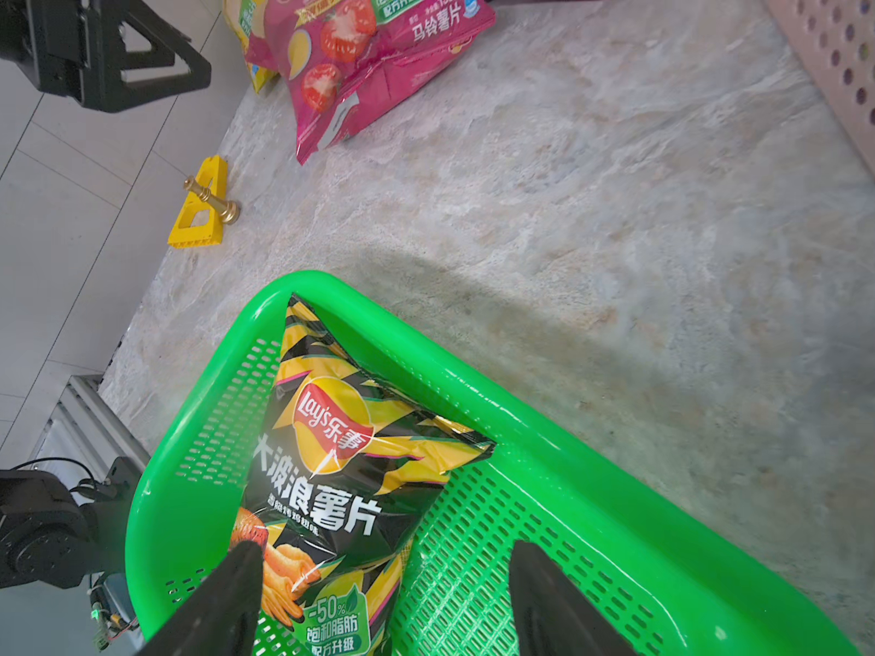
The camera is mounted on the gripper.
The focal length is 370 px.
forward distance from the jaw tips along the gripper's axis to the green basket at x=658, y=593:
6.7 centimetres
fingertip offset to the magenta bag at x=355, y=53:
left 3.2 centimetres; up 16.4 centimetres; forward 35.7 centimetres
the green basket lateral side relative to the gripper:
right
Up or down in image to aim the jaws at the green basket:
down
